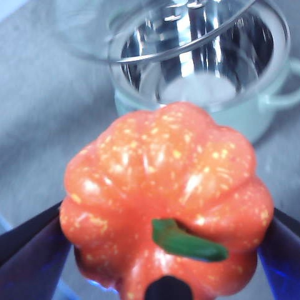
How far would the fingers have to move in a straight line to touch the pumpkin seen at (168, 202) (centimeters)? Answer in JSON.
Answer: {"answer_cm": 5.1}
